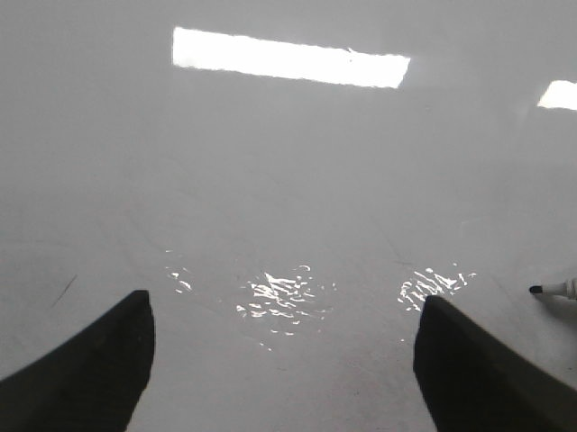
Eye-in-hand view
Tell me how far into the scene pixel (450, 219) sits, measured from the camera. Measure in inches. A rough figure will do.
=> 12 inches
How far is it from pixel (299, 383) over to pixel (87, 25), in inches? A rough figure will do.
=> 9 inches
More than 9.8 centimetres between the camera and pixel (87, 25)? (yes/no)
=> Yes
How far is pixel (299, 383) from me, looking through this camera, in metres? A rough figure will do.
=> 0.26 metres
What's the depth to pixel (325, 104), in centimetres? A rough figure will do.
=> 28 centimetres
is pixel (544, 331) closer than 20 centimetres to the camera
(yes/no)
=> No
